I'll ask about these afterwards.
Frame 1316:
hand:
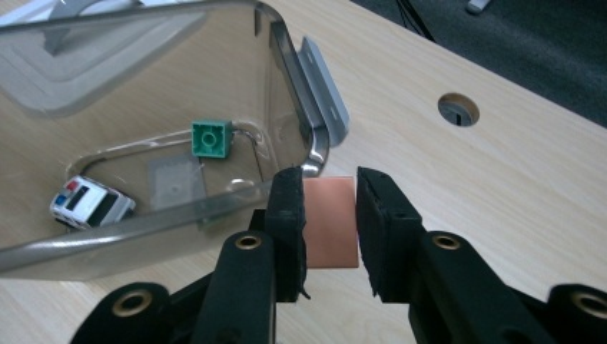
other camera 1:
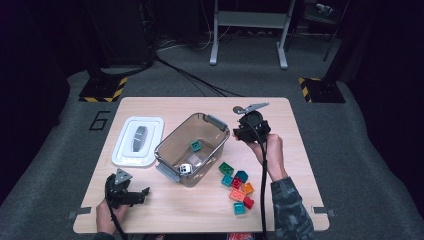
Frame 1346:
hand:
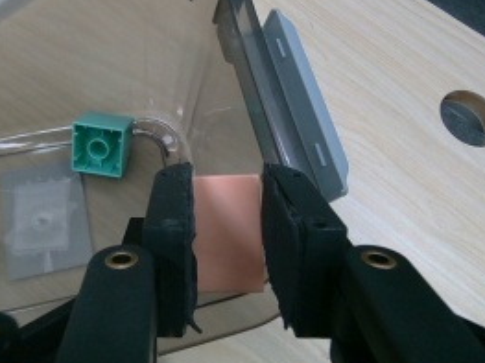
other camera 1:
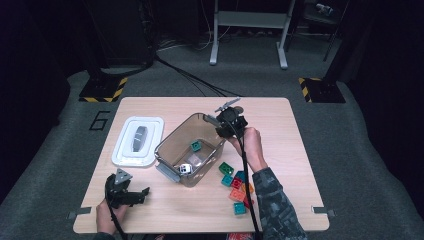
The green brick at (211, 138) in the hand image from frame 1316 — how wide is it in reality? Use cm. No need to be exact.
4 centimeters
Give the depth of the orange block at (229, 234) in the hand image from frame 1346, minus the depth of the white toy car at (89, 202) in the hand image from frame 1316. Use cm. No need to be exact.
-13 centimeters
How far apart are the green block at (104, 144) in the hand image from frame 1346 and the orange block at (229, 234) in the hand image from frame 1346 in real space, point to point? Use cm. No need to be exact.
16 centimeters
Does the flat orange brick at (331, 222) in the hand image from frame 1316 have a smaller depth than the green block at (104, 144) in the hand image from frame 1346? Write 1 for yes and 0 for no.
1
